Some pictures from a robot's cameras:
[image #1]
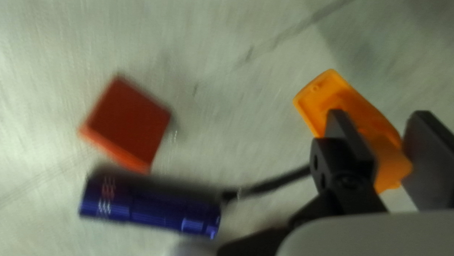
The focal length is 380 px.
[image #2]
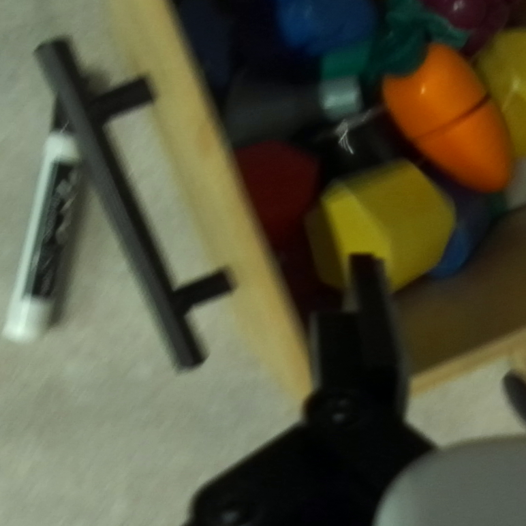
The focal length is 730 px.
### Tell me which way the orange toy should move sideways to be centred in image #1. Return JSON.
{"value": "right"}

